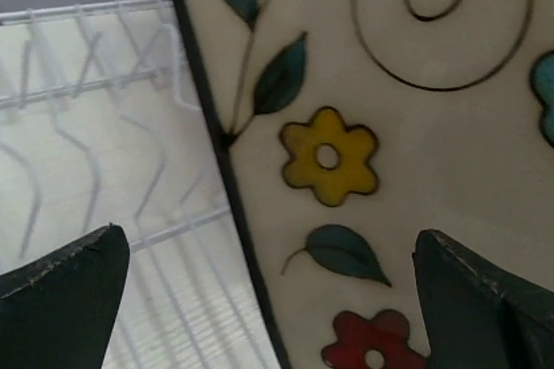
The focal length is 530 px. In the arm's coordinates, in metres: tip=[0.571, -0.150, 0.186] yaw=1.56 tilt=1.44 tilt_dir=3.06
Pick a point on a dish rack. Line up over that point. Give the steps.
Dish rack: pixel (36, 116)
Going straight down, the gripper lands at: (143, 359)
Gap right in the picture ≈ -0.083 m
Gap up in the picture ≈ 0.131 m
Picture right, in the arm's axes = (cos(yaw), sin(yaw)) = (cos(1.56), sin(1.56)) = (0.011, 1.000)
Picture up, in the arm's axes = (-sin(yaw), cos(yaw)) = (-1.000, 0.011)
Move = gap right * picture right + gap up * picture up = -0.083 * (0.011, 1.000) + 0.131 * (-1.000, 0.011) = (-0.132, -0.082) m
Target = tip + move = (0.571, -0.150) + (-0.132, -0.082) = (0.439, -0.232) m
Distance to move = sqrt((-0.132)^2 + (-0.082)^2) = 0.155 m
Lined up to begin with (within 0.02 m)? 0.155 >= 0.02, so no
